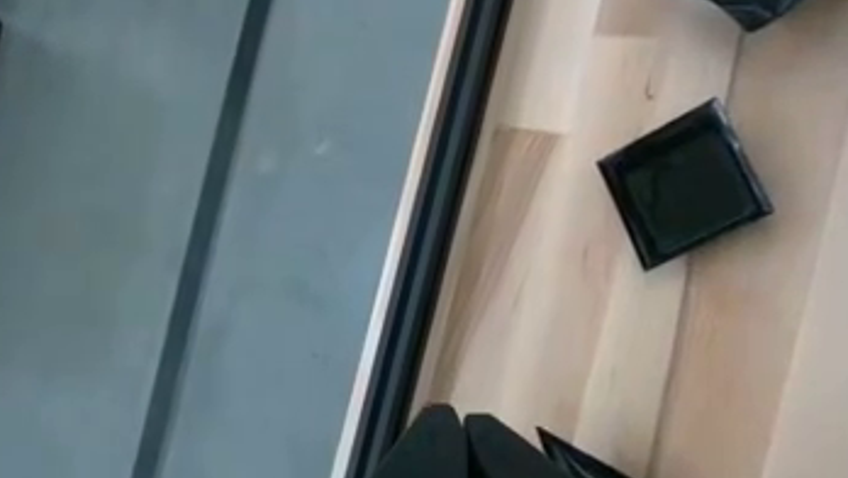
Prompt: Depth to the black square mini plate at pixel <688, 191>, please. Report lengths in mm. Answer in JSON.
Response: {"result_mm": 372}

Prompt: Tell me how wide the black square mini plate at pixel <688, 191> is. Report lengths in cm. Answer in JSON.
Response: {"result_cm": 6.0}

